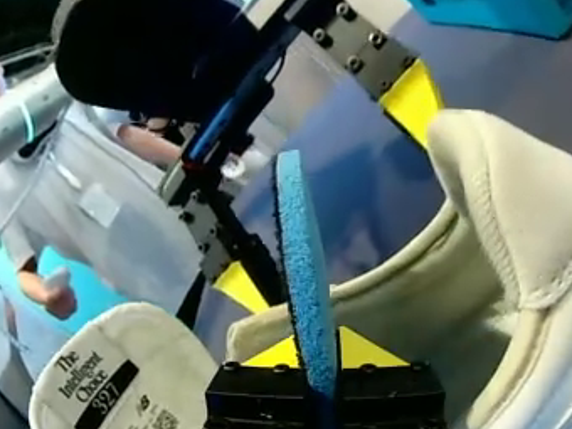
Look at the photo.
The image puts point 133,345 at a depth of 0.113 meters.
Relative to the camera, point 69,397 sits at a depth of 0.089 meters.
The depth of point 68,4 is 0.099 meters.
